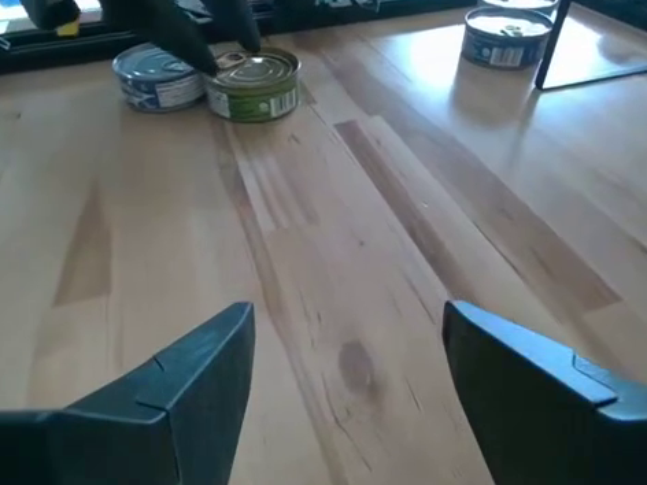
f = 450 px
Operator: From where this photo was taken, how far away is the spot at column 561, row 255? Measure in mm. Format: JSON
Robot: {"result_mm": 268}
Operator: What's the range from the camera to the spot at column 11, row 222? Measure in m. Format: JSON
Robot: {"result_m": 0.295}
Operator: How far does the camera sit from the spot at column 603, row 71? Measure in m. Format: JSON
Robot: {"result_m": 0.446}
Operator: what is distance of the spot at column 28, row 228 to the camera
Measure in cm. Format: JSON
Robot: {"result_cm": 29.0}
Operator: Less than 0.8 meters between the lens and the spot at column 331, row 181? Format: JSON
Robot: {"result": true}
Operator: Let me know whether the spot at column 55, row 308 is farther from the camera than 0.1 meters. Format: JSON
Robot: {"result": true}
